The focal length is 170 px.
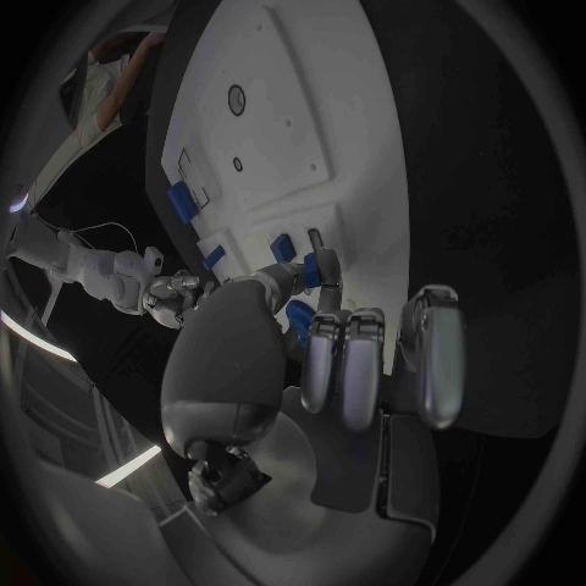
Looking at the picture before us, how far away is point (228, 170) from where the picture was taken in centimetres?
14.4

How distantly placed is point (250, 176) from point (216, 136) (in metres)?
0.054

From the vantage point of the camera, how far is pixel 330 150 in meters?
0.094

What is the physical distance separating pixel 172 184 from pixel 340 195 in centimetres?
33.3

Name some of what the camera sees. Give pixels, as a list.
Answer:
- small blue peg (311, 269)

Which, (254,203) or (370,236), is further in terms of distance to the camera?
(254,203)

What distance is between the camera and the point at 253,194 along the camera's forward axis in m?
0.148

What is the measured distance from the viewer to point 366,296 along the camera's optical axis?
0.152 metres

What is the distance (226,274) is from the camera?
303mm

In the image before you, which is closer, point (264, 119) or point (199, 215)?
point (264, 119)

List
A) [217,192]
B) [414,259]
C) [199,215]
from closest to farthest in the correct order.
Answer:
[414,259], [217,192], [199,215]

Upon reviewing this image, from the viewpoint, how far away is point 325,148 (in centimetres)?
9.2

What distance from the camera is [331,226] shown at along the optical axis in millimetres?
122

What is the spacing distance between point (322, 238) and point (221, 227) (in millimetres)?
180

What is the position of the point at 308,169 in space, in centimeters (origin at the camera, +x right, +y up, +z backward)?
(0.9, 7.1, -10.3)

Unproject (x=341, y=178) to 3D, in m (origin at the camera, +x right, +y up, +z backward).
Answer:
(0.032, 0.065, -0.102)

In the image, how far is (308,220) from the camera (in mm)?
131

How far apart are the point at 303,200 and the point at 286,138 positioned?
0.044 metres
